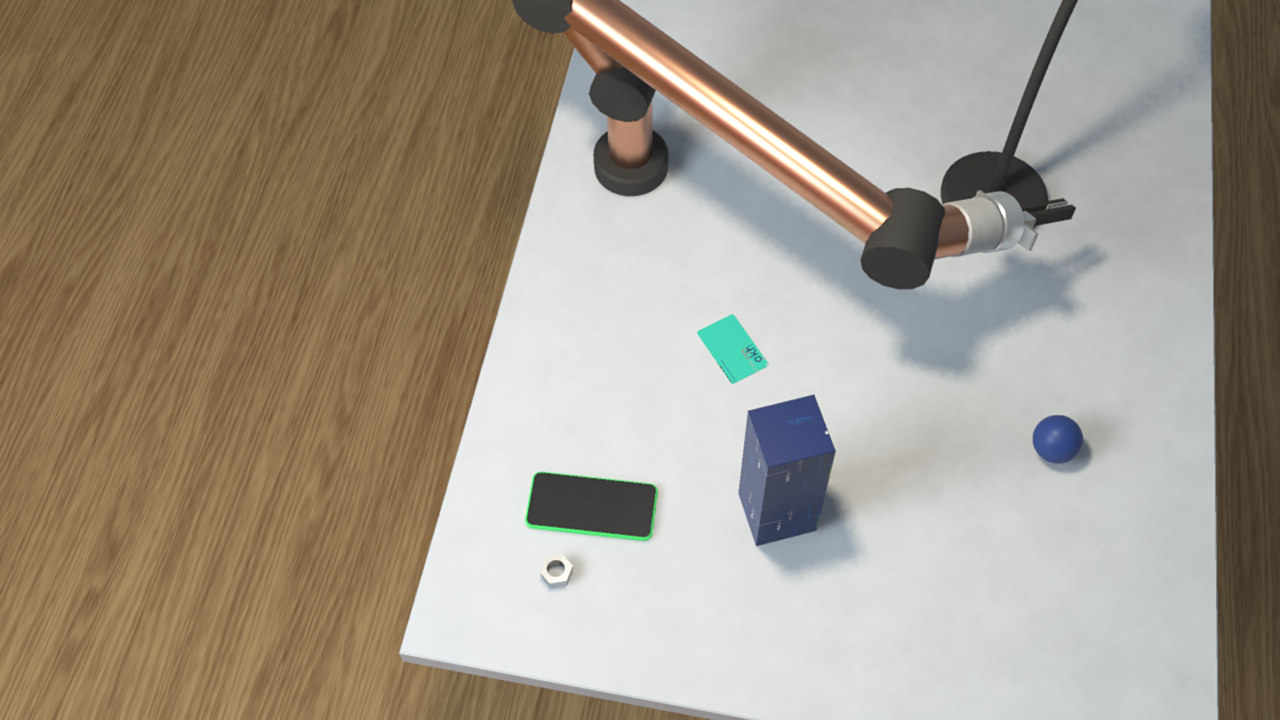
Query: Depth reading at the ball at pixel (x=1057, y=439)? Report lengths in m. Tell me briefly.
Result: It's 1.62 metres away.
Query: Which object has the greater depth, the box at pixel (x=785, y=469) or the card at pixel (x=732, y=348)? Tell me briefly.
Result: The card is further away.
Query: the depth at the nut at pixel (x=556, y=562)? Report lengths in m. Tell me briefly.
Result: It's 1.59 metres away.
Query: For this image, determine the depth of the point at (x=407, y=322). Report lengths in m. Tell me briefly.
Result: Somewhere near 2.79 metres.
